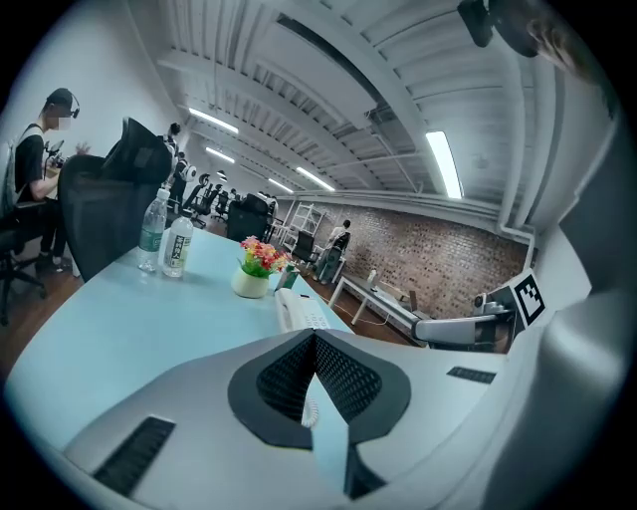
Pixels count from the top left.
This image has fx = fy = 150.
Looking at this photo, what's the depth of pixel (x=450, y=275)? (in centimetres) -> 207.1 centimetres
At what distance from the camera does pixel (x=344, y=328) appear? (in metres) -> 0.544 metres
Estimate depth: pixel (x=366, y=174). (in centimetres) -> 311.2 centimetres
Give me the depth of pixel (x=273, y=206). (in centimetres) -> 405.2 centimetres
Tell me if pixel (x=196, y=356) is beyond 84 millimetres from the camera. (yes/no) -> yes
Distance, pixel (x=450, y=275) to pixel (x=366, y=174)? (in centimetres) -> 267.8 centimetres
